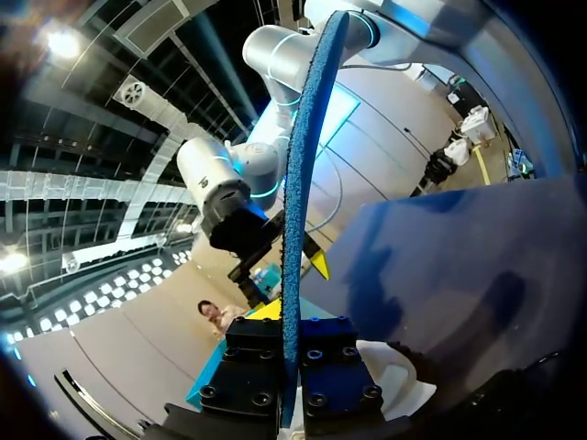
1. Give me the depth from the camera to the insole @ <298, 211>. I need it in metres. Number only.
0.06
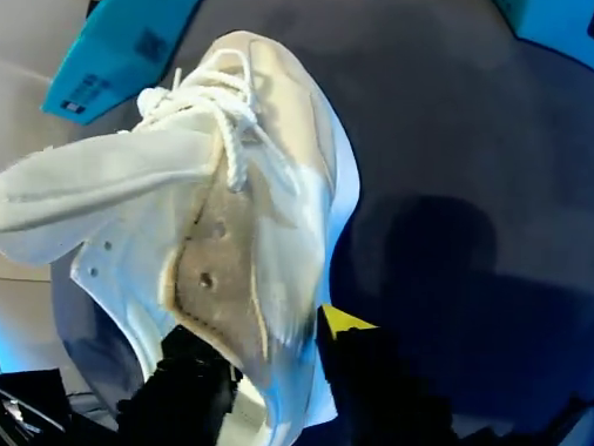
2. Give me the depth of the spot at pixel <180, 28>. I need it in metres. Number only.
0.25
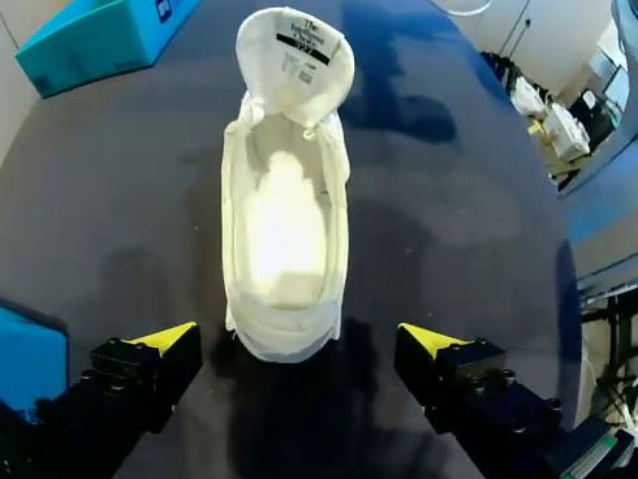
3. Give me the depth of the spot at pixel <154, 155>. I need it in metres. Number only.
0.26
